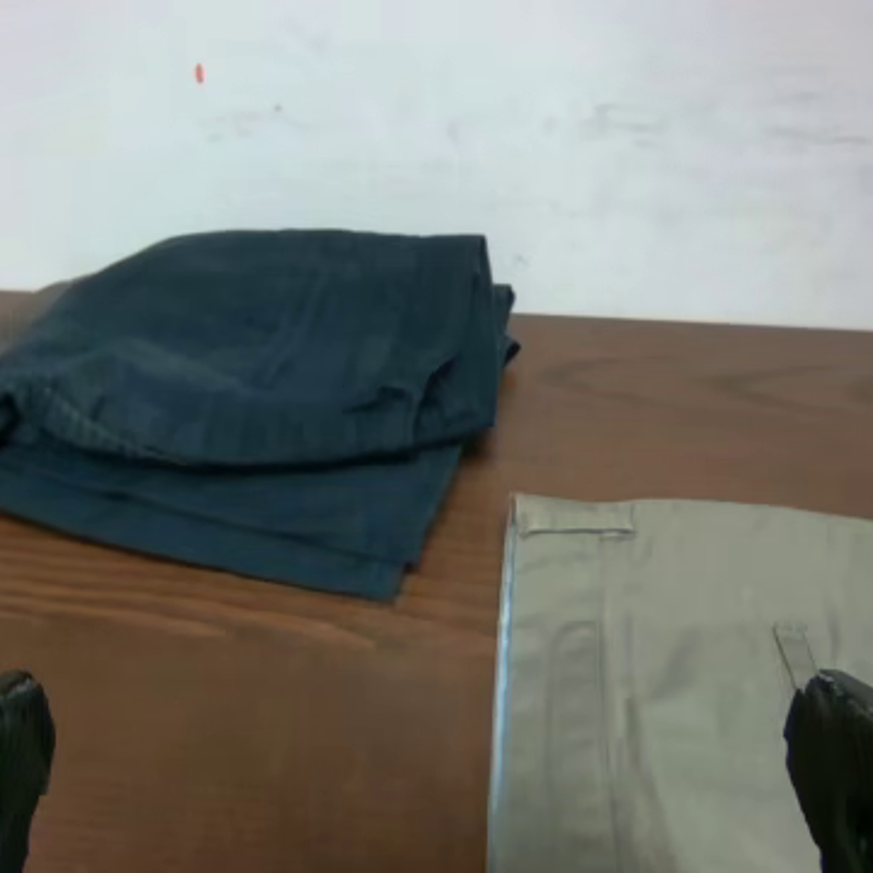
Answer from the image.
(1) Left or right: where is the khaki fabric located at (653,583) relative to the jaws?
Solution: Right.
(2) If the gripper moves 40 centimetres in the direction it points, is it still short of the khaki fabric located at (653,583), or not? (Y/N)
Solution: N.
